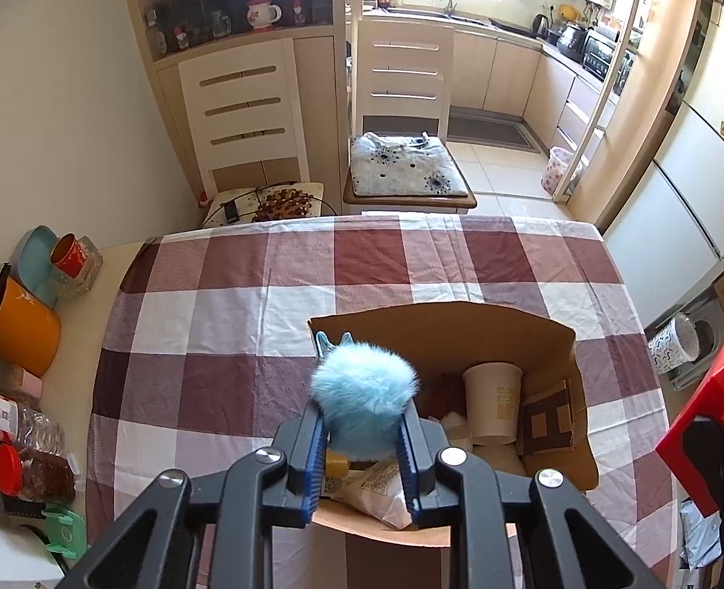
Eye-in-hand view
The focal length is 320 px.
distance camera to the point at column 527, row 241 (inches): 20
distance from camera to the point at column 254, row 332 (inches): 16
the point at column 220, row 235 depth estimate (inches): 19
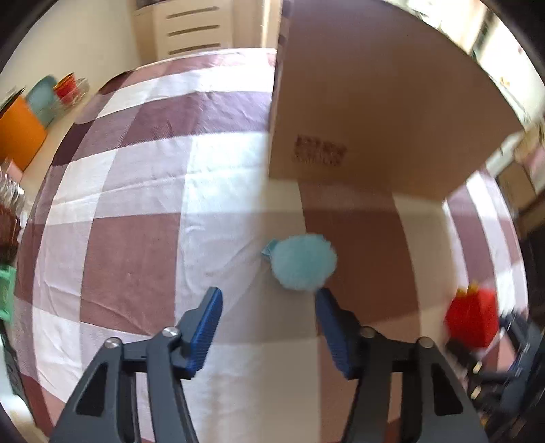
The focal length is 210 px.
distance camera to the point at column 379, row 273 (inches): 6
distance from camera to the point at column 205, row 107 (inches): 9
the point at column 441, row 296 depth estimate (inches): 6
